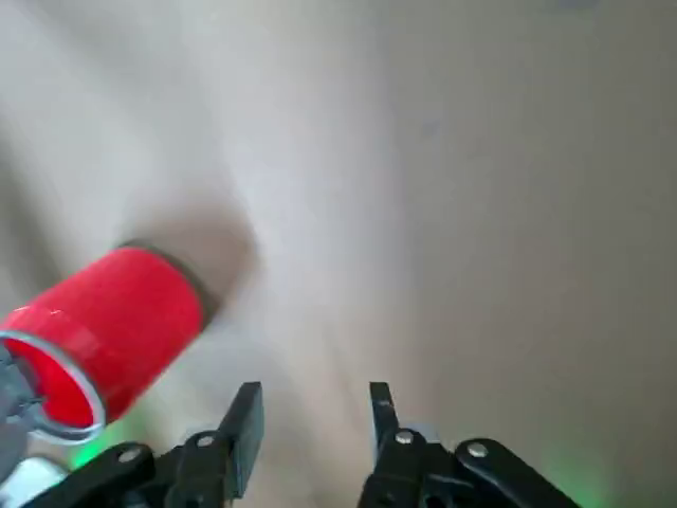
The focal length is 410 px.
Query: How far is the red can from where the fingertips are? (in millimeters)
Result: 398
